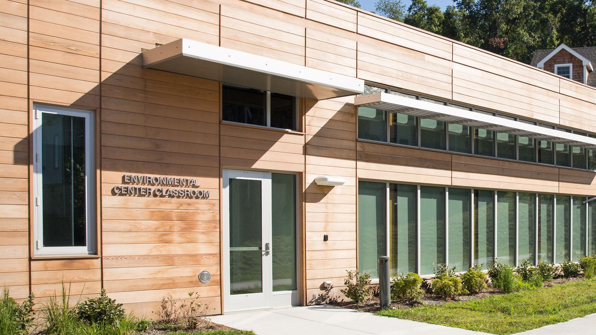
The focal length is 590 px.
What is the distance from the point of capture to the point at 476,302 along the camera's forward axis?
1179 centimetres

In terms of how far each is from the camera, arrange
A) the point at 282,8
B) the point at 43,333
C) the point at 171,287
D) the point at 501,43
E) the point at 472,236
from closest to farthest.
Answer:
1. the point at 43,333
2. the point at 171,287
3. the point at 282,8
4. the point at 472,236
5. the point at 501,43

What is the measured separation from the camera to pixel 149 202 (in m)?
9.05

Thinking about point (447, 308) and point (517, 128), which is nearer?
point (447, 308)

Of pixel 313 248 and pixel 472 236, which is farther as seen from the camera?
pixel 472 236

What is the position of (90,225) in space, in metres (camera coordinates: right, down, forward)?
(-3.00, 0.83, 8.48)

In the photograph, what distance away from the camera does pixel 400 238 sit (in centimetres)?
1325

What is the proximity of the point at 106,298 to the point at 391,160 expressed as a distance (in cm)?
695

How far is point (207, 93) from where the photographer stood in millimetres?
9891

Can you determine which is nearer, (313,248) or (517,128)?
(313,248)

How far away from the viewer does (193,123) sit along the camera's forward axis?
31.7 feet

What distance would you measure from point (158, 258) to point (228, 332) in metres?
1.74

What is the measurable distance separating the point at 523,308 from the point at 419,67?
588cm

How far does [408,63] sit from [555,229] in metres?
8.31

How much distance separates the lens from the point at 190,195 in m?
9.56

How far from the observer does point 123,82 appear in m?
8.90

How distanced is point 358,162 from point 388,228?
5.76ft

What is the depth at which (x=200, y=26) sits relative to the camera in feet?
32.3

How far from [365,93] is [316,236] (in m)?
3.33

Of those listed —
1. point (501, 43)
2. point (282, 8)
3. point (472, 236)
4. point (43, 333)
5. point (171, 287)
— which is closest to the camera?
point (43, 333)

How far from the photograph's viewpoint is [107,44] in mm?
8766

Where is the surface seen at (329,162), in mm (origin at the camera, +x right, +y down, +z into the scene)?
(635, -93, 11711)

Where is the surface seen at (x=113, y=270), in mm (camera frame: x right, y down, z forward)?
(-2693, 1494, 8547)
